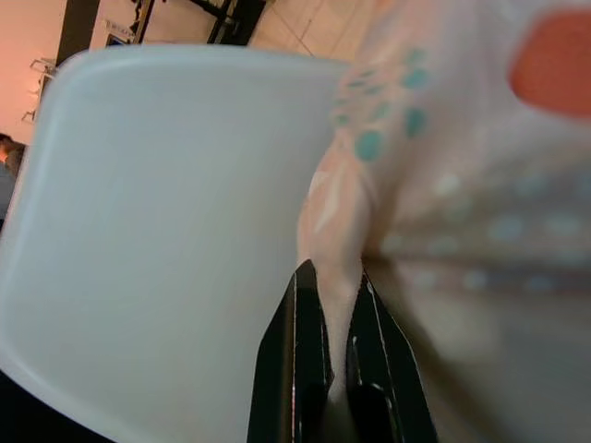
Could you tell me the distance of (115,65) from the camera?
0.24 metres

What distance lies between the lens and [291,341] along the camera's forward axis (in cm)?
7.3

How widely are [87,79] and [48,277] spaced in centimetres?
12.7

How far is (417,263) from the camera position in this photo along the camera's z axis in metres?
0.10

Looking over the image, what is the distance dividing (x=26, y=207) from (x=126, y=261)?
0.07 meters

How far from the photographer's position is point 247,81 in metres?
0.25

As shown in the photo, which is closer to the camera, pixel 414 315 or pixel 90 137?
pixel 414 315

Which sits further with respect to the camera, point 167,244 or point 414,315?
point 167,244

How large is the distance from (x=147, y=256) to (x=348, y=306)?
0.595 ft

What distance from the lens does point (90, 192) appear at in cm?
23.0

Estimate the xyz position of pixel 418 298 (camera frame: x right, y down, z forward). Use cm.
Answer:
(3.0, 2.0, 9.5)

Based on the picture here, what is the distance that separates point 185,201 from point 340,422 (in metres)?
0.20

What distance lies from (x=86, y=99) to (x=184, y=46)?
0.07 meters

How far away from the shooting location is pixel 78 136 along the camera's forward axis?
0.23 metres

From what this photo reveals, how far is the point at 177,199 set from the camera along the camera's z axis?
0.24 metres

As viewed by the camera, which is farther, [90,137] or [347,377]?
[90,137]

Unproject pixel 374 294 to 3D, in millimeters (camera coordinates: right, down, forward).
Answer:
(16, 16, 82)

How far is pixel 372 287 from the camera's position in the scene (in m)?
0.08

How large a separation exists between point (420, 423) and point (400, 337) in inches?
0.66

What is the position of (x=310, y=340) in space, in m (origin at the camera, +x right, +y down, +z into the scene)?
(0.002, 0.023, 0.074)

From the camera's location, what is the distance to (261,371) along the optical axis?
7.0 centimetres
